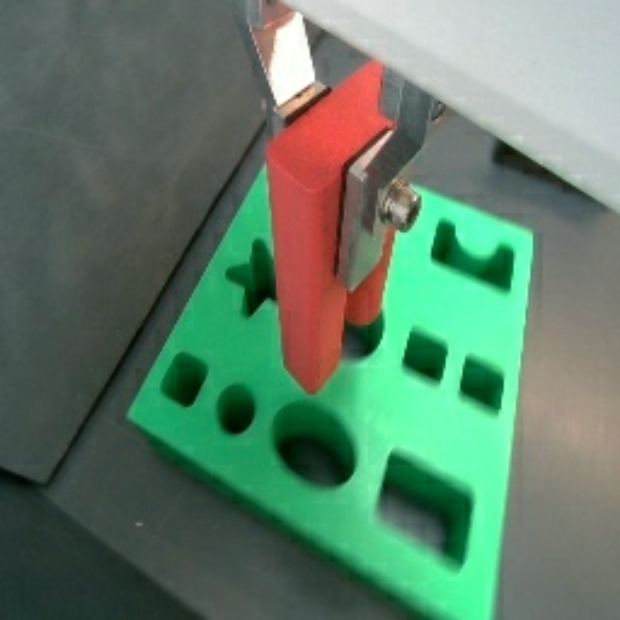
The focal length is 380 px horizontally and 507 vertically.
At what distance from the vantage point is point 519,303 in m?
0.277

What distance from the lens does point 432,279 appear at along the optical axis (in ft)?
0.941

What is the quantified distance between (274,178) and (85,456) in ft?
0.827

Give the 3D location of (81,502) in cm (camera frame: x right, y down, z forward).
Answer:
(-15.9, 10.2, 27.0)

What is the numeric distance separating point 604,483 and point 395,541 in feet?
0.574

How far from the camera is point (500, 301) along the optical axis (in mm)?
279

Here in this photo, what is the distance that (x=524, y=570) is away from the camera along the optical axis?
24.9cm

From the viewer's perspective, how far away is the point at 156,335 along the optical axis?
32.6 centimetres

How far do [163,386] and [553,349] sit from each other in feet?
1.024

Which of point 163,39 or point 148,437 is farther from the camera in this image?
point 163,39

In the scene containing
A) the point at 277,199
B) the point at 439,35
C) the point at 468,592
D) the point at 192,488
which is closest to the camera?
the point at 439,35

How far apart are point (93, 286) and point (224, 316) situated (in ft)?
0.369

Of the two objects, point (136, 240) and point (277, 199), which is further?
point (136, 240)

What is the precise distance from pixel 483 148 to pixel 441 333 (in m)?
0.237

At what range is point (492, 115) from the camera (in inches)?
2.71

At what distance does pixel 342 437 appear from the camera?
0.820ft

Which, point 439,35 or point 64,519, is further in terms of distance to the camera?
point 64,519

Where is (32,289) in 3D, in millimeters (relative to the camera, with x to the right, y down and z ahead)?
(-194, -13, 270)

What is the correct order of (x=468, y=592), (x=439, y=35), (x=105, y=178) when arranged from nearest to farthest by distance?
(x=439, y=35) → (x=468, y=592) → (x=105, y=178)

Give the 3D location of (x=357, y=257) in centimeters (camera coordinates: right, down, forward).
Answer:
(1.8, -1.4, 12.9)

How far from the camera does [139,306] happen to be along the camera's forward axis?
1.057 feet

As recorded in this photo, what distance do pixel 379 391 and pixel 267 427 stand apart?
0.246 ft

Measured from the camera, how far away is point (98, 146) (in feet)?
1.006
